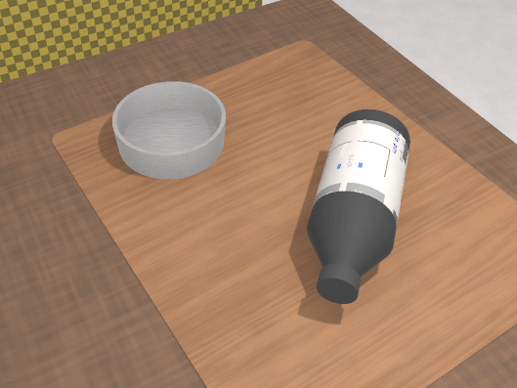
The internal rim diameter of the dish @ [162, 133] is 99 millimeters.
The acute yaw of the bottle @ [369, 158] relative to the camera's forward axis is 14 degrees.
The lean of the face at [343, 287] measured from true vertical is 0 degrees.
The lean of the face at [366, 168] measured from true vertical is 87 degrees.
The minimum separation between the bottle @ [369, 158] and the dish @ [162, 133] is 100 millimeters.
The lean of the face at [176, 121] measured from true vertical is 90 degrees.
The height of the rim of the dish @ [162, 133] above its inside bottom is 29 millimeters.
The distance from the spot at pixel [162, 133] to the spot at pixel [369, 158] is 214 millimeters.
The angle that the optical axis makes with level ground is 48 degrees.
